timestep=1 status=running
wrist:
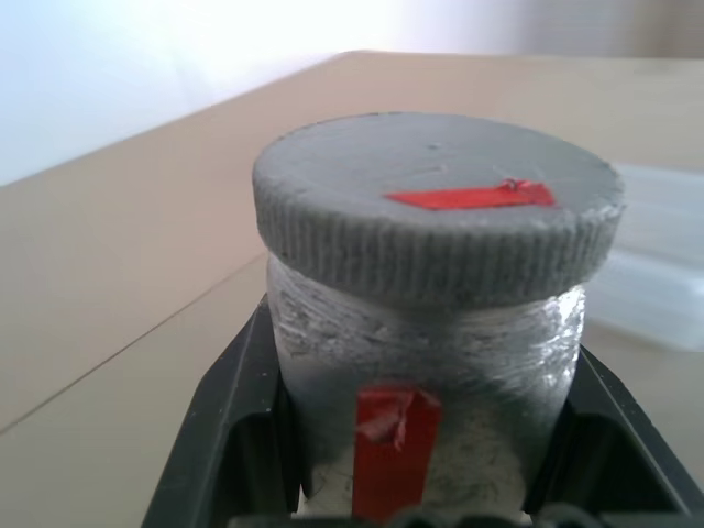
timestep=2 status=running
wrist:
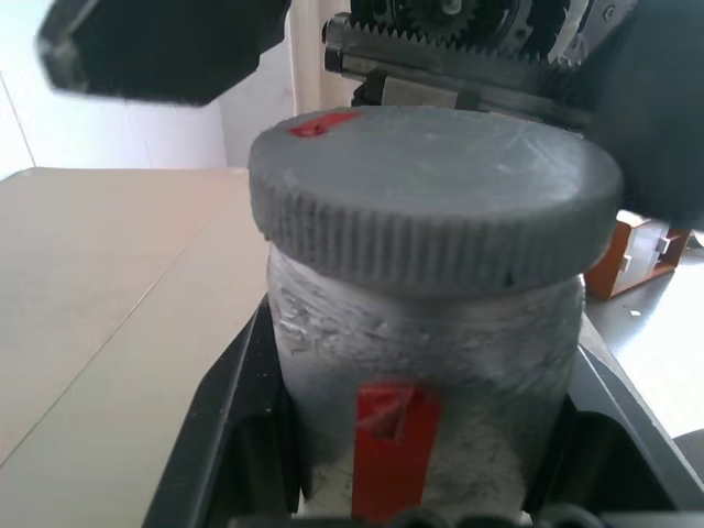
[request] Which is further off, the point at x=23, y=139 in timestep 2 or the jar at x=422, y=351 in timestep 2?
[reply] point at x=23, y=139 in timestep 2
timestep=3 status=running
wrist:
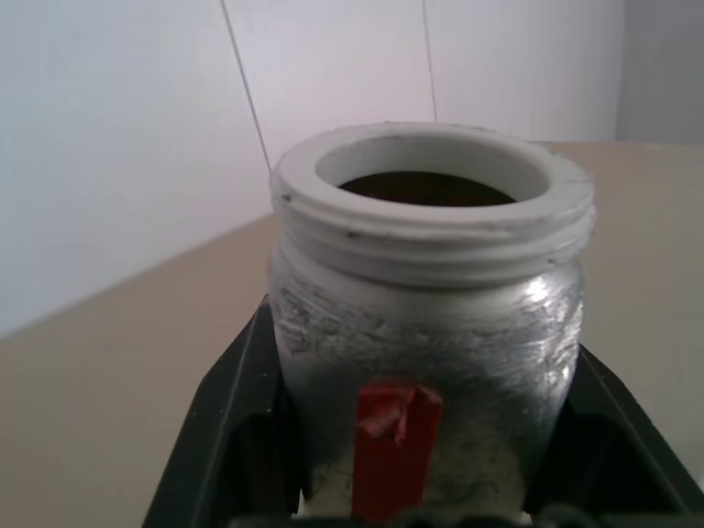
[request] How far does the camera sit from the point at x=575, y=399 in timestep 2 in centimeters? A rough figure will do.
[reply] 6
